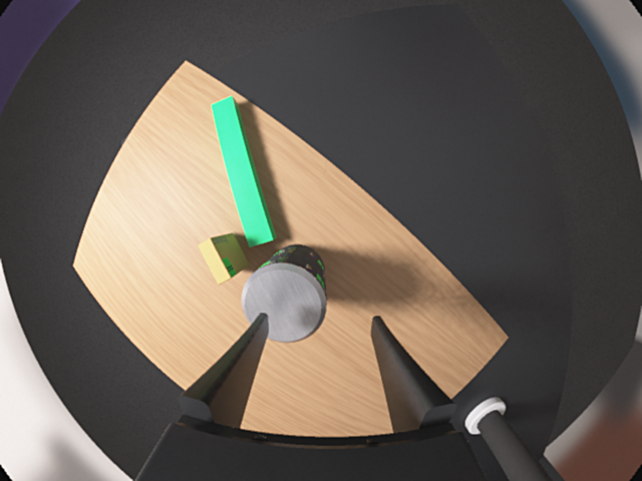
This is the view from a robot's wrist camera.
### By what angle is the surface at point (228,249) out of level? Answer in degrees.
90°

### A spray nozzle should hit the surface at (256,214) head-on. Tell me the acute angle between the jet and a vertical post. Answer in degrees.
0°

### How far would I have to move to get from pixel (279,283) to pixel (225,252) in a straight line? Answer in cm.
10.3 centimetres

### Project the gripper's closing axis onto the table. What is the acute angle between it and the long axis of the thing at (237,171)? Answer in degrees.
71°

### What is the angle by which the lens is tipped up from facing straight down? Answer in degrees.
6°

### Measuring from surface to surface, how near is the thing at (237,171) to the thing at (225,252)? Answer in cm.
1.8 centimetres

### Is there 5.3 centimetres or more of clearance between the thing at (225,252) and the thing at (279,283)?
no

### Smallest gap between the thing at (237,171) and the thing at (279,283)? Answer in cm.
1.4 centimetres

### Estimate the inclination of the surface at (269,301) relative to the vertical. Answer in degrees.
90°

